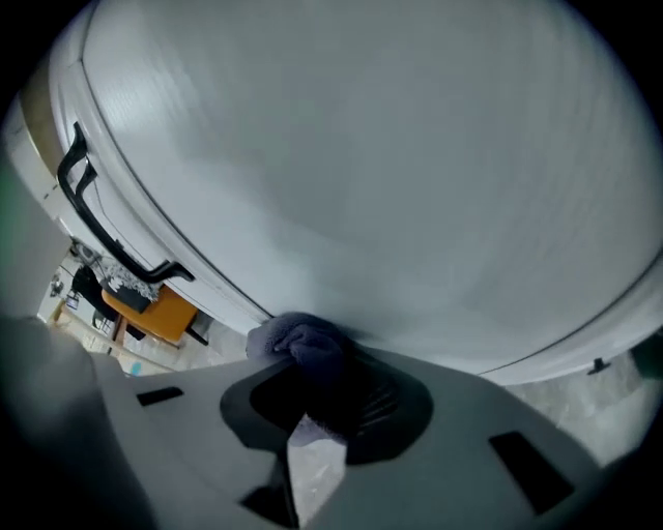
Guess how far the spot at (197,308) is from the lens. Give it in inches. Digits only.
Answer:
23.3
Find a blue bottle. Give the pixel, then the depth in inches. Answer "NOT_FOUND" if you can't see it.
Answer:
NOT_FOUND
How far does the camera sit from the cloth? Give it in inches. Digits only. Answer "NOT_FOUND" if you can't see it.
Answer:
2.8
